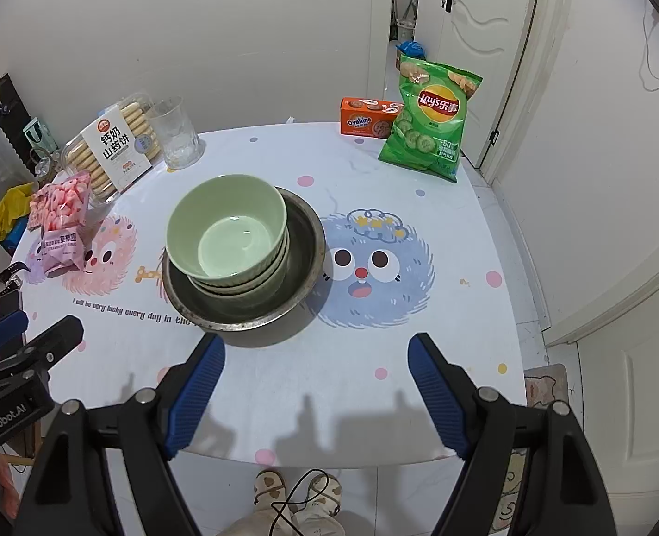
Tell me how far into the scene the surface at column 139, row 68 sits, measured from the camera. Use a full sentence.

Seen from the camera, the surface at column 139, row 68 lies at a depth of 0.715 m.

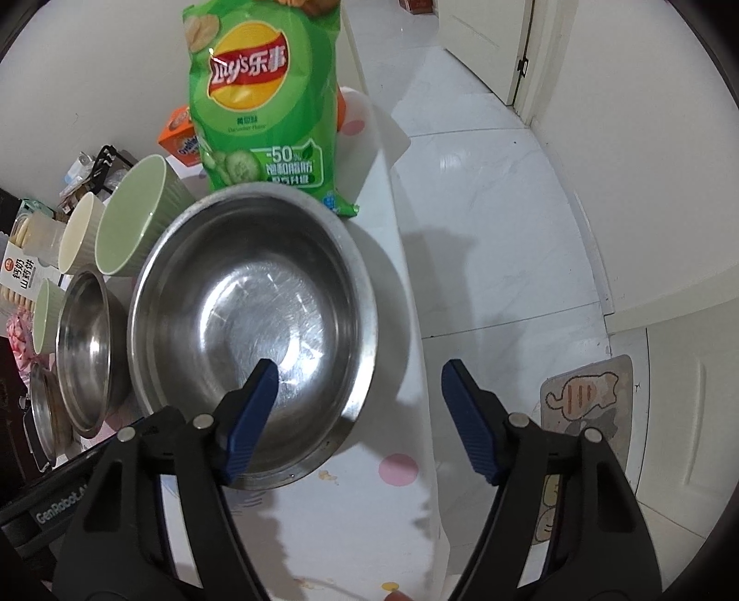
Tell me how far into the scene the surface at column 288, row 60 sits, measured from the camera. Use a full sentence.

Seen from the camera, the surface at column 288, row 60 lies at a depth of 0.110 m.

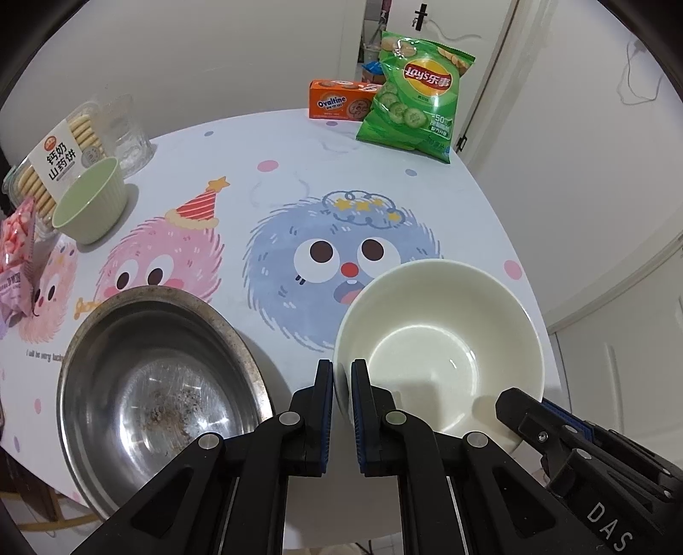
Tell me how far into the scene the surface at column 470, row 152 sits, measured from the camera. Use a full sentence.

Seen from the camera, the surface at column 470, row 152 lies at a depth of 1.113 m.

